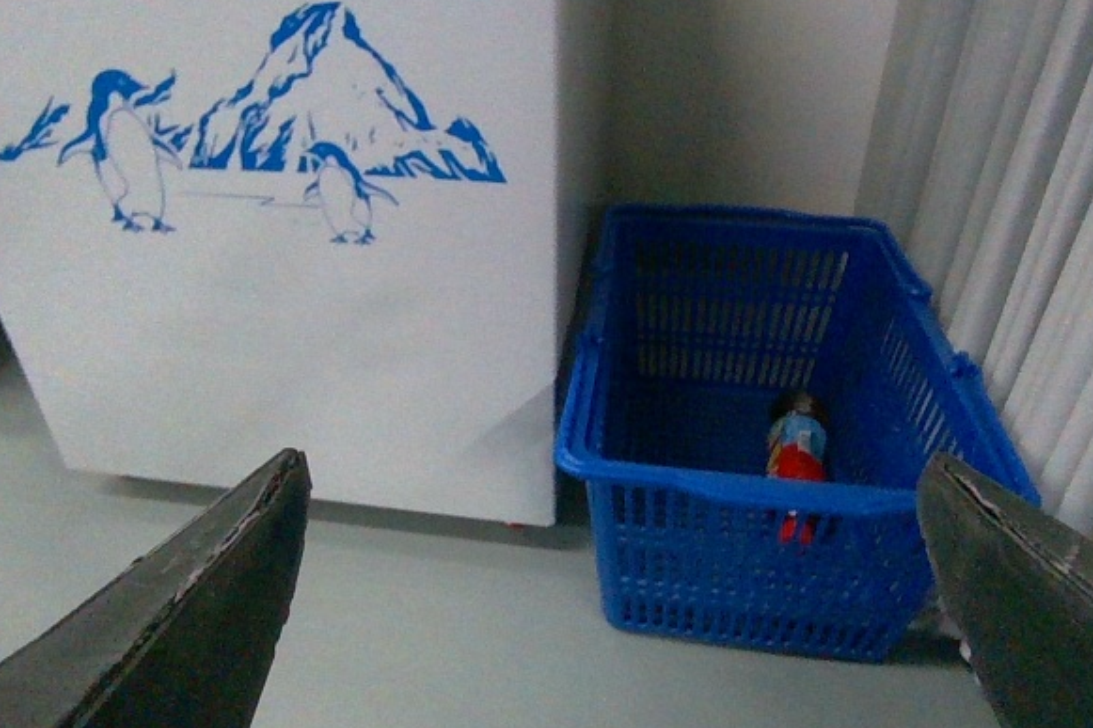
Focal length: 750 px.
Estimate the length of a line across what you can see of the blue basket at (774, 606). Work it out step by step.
Physical size ~ 33.2 cm
Edge pixels: (561, 411), (1018, 455)
Size in the image = sqrt((1018 - 561)**2 + (455 - 411)**2) = 459 px
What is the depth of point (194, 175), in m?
0.580
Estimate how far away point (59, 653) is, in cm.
6.6
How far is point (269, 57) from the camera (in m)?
0.524
